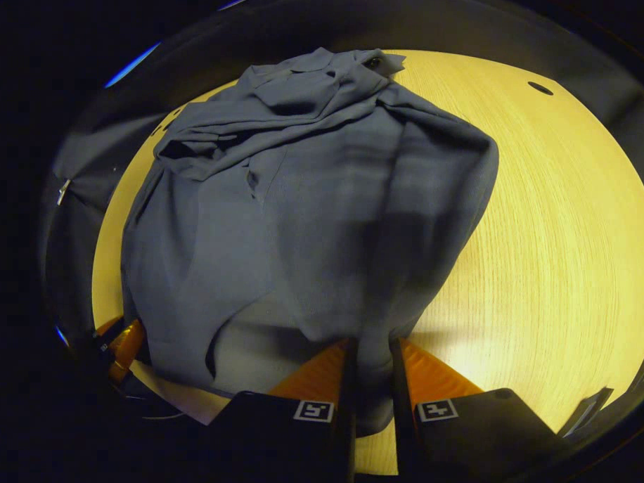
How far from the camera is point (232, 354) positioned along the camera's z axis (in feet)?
0.48

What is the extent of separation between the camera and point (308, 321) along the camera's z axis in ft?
0.46

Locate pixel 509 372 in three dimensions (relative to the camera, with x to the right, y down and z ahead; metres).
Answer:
(0.121, 0.104, 0.086)

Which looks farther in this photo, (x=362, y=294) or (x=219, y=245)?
(x=219, y=245)

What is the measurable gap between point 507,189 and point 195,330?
297 millimetres

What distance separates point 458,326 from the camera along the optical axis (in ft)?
0.37

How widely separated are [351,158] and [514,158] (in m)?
0.15

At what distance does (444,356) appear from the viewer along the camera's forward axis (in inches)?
4.33

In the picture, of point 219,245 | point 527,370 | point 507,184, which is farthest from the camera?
point 219,245

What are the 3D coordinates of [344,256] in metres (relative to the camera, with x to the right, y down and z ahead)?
(0.015, 0.012, 0.147)

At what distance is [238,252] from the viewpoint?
0.18m

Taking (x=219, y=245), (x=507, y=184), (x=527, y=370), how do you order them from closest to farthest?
1. (x=527, y=370)
2. (x=507, y=184)
3. (x=219, y=245)

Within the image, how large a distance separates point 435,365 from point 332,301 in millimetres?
77

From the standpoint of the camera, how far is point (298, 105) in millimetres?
178

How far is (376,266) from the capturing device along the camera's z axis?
13.6 centimetres

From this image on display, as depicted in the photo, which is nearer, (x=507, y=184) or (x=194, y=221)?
(x=507, y=184)

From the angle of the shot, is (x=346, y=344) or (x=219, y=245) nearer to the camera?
(x=346, y=344)

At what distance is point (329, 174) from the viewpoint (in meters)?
0.18

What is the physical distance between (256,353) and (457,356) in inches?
5.52

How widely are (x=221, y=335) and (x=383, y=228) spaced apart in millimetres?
158

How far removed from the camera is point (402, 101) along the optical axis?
0.17 m

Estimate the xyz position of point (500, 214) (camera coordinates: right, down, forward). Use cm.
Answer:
(13.1, -2.5, 12.7)

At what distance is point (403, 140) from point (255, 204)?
144 mm
